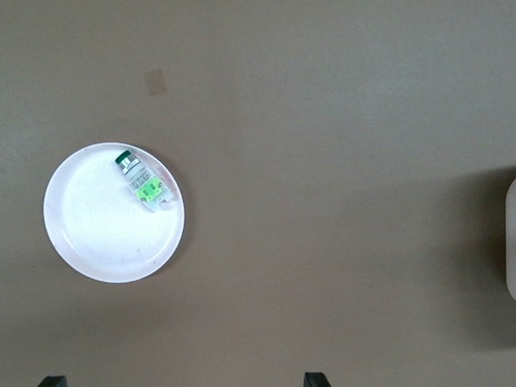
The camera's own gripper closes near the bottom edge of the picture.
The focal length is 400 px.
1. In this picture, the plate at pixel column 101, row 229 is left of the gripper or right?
left
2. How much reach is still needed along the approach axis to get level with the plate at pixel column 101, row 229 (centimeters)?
38.4cm
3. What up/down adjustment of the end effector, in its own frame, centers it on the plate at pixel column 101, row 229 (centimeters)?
up 3.1cm
